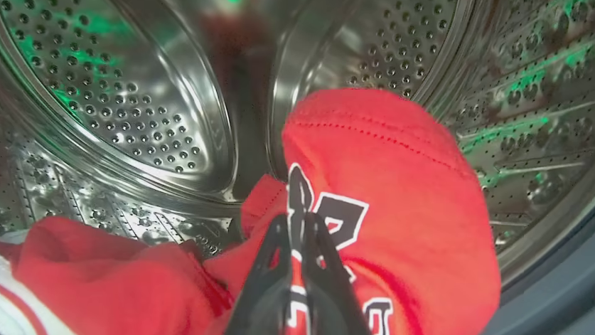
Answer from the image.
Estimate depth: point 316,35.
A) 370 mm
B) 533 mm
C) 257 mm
A
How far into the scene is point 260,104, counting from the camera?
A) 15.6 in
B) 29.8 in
A
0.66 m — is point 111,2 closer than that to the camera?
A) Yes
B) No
A
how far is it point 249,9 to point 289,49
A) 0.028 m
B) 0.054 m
B
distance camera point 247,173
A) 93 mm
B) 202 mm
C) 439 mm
C
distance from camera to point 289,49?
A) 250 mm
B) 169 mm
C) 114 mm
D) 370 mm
D
